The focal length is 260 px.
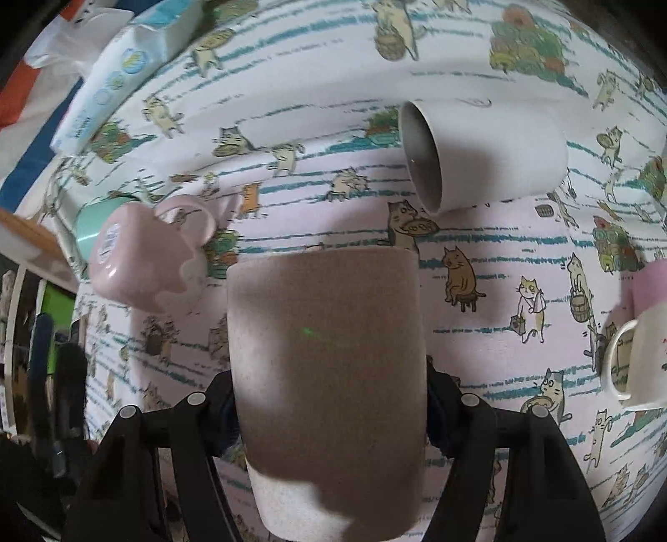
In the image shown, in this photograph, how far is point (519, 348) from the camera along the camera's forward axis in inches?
5.08

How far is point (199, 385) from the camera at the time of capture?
0.178 m

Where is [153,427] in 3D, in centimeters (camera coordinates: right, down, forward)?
(-5.9, 4.8, 5.8)

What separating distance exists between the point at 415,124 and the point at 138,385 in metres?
0.351

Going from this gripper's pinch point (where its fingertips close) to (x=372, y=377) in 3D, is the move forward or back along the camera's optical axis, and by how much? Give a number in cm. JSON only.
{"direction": "back", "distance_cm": 6.7}

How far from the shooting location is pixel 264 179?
0.753ft

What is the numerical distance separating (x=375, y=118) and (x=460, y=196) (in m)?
0.101

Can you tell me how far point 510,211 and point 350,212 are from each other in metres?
0.130

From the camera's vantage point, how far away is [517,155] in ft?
0.360

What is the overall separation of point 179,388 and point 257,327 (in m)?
0.181

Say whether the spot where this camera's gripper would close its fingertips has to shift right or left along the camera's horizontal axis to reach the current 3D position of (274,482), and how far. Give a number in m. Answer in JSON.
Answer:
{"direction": "left", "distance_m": 0.020}

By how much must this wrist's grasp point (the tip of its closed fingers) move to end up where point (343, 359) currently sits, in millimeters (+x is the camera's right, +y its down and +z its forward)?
(1, -17, -67)

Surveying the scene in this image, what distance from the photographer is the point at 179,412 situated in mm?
63

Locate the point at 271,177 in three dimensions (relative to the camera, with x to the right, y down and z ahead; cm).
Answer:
(-6.0, -10.0, 22.8)

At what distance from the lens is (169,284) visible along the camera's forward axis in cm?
17.2

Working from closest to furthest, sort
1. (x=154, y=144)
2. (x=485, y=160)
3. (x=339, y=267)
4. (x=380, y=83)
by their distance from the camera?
(x=339, y=267), (x=485, y=160), (x=380, y=83), (x=154, y=144)

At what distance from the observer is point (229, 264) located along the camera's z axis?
0.209 meters

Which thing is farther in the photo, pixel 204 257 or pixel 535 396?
pixel 204 257

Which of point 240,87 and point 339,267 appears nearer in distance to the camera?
point 339,267

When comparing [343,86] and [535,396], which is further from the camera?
[343,86]

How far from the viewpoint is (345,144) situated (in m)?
0.215

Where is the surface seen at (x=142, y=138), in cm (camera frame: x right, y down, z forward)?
(-18.8, -14.1, 17.0)

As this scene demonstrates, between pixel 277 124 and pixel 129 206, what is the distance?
134mm

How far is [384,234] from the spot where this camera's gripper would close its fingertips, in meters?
0.095

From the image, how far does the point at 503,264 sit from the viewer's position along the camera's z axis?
0.150 meters

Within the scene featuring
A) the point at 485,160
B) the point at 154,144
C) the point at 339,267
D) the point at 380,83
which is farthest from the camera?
the point at 154,144

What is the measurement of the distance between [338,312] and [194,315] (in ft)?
0.613
